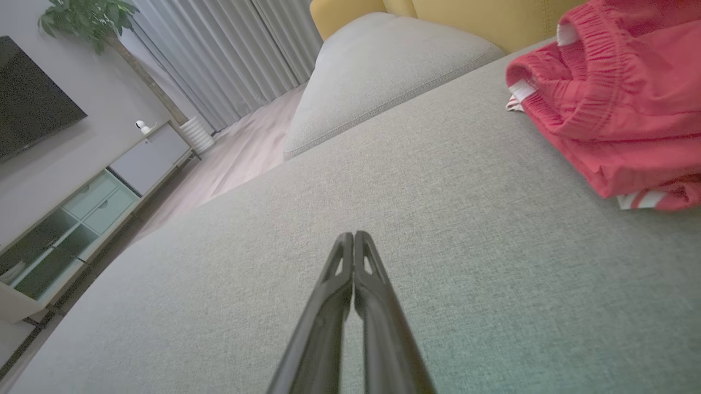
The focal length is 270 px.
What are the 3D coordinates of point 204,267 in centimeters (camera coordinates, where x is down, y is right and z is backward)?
(5.7, -16.9, -30.8)

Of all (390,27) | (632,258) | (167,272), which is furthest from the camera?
(390,27)

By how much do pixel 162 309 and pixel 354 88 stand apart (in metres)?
0.58

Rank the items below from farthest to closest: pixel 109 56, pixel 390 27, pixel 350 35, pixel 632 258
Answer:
pixel 109 56 > pixel 350 35 > pixel 390 27 > pixel 632 258

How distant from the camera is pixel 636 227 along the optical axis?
140mm

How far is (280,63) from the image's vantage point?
133.01 inches

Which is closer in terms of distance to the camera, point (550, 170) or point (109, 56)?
point (550, 170)

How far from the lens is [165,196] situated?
99.01 inches

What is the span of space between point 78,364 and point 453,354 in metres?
0.43

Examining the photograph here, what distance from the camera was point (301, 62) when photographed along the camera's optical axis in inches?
132.55

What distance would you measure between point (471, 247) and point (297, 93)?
131.05 inches

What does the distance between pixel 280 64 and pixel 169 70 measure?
4.738ft

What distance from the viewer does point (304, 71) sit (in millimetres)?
3428

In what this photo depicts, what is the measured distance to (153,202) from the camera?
2.58 metres

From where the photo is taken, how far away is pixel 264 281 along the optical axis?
243 millimetres

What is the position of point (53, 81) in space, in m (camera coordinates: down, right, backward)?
(-1.114, -2.413, -2.035)

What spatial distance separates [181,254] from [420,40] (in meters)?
0.73

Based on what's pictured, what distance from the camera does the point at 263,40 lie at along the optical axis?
10.515ft

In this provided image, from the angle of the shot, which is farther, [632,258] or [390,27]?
[390,27]

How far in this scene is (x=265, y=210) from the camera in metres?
0.33

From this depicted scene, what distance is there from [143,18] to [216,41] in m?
0.83

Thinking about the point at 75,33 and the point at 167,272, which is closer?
the point at 167,272

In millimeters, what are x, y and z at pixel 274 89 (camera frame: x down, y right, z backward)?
(-1729, -1028, -3577)
